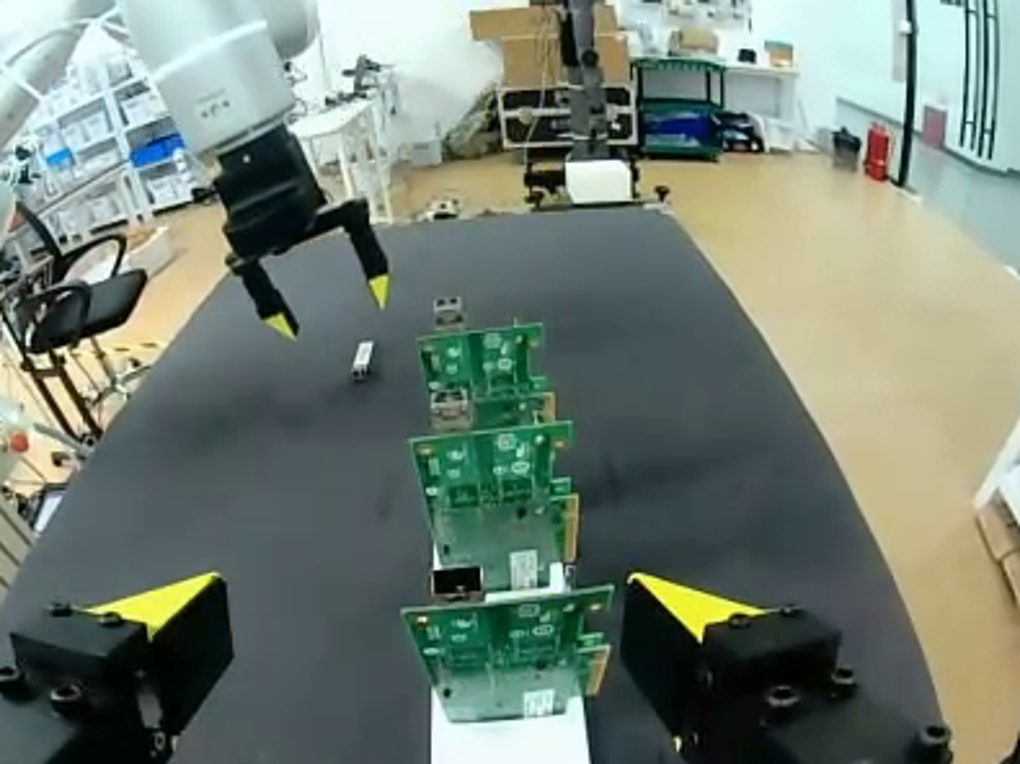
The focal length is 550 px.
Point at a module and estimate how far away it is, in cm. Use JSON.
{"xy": [499, 507], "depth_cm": 24.0}
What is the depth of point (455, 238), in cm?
74.6
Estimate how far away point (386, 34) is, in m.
3.075
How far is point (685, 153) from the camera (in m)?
3.246
